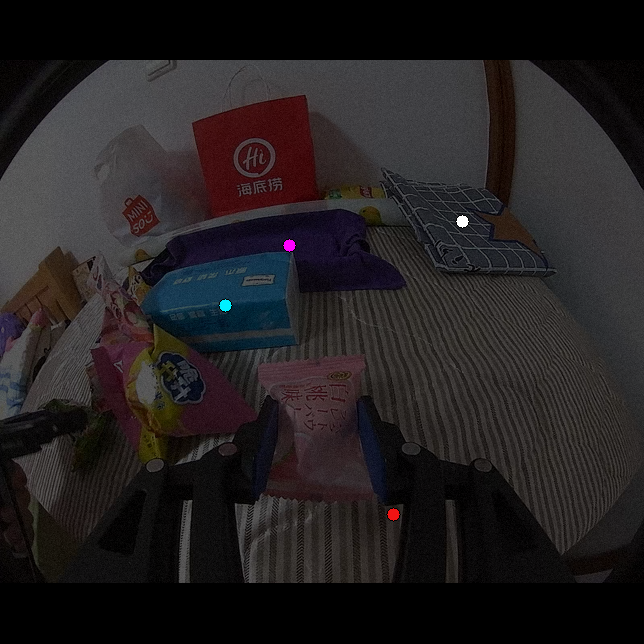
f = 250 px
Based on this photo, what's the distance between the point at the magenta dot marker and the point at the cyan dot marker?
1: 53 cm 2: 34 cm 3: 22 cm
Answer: 3
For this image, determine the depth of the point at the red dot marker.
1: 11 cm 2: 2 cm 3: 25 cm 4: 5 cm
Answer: 1
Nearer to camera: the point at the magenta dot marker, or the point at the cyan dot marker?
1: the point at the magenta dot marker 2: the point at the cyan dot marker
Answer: 2
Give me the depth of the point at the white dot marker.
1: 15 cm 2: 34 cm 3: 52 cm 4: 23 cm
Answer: 2
